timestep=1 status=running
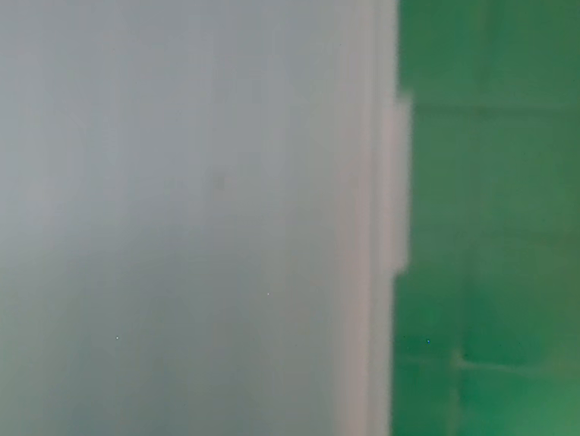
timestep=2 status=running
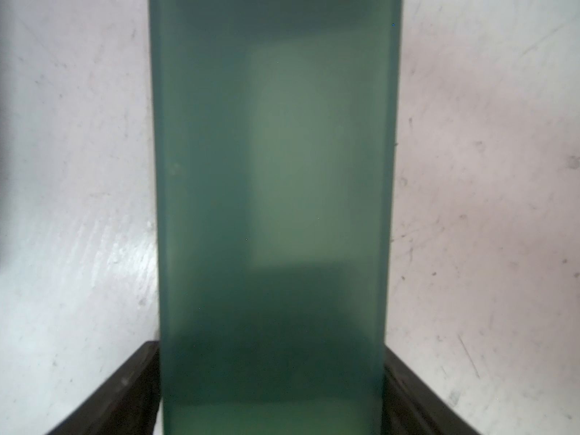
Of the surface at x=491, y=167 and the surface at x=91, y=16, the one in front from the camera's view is the surface at x=91, y=16.
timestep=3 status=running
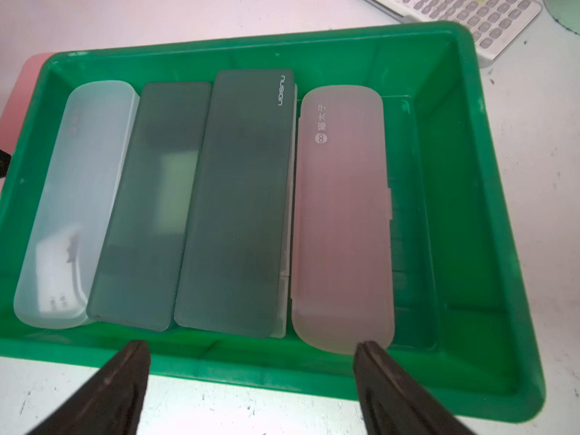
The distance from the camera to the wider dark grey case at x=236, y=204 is 18.9 centimetres.
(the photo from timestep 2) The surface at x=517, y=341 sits 11.2 centimetres from the camera.
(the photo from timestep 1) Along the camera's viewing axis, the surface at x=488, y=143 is 13.4 centimetres out.
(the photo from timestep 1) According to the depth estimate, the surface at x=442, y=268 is 12.8 centimetres from the camera.
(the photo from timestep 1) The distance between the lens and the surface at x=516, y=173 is 13.4 centimetres.
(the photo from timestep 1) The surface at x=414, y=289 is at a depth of 12.6 centimetres.
